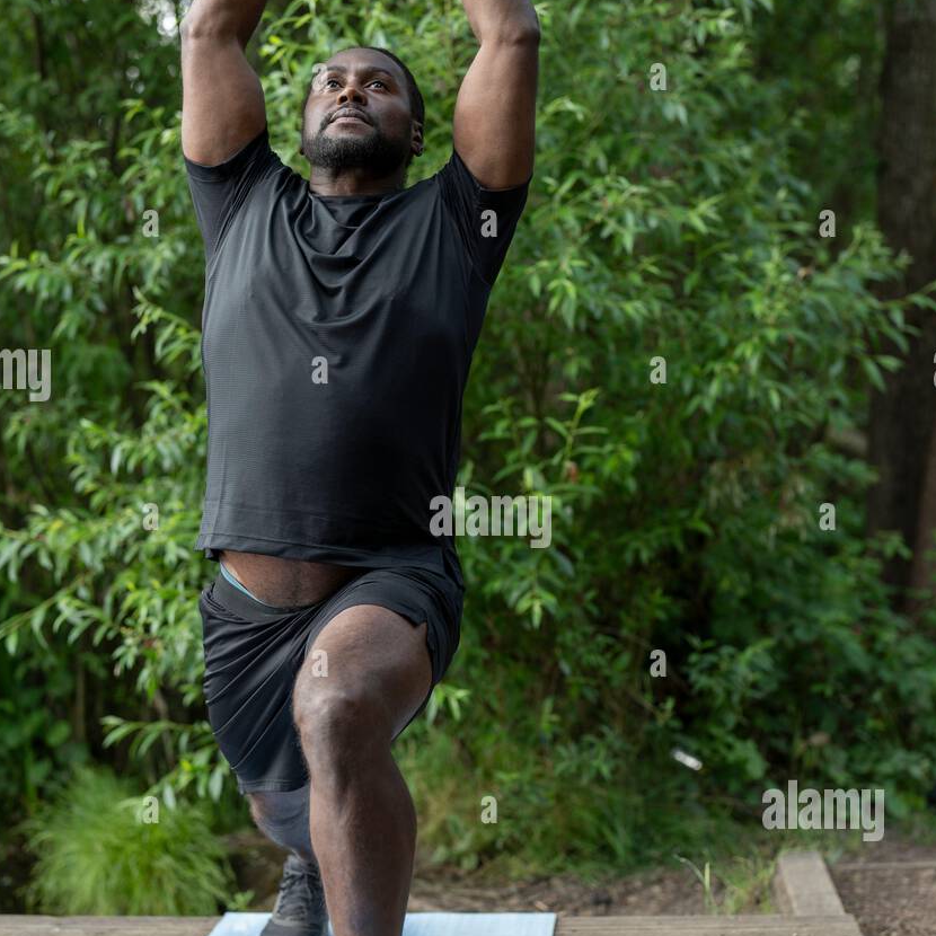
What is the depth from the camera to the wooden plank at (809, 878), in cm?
353.9
